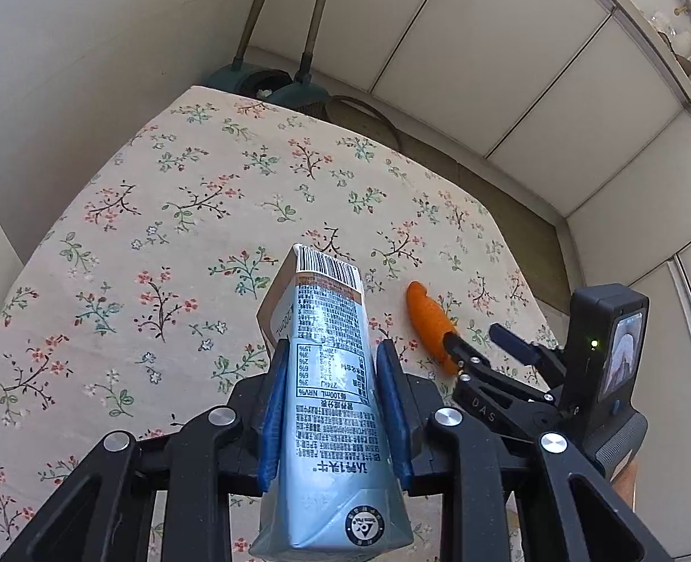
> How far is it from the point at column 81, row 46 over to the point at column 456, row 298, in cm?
54.6cm
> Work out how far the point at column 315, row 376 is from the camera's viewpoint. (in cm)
10.2cm
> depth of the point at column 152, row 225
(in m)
0.267m
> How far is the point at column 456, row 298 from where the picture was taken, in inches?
14.7in
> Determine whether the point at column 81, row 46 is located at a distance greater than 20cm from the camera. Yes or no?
yes
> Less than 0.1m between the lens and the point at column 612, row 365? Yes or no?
no
